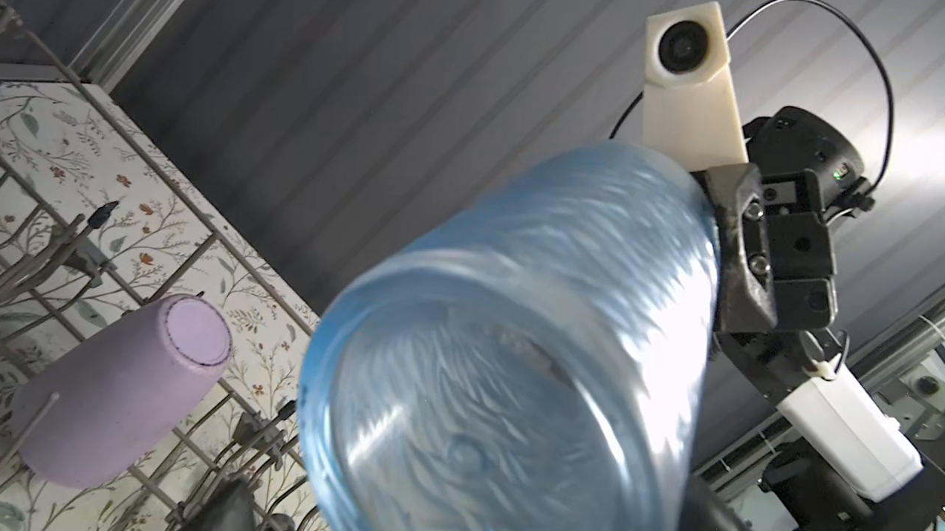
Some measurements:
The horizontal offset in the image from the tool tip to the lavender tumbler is 17.7 cm to the left.
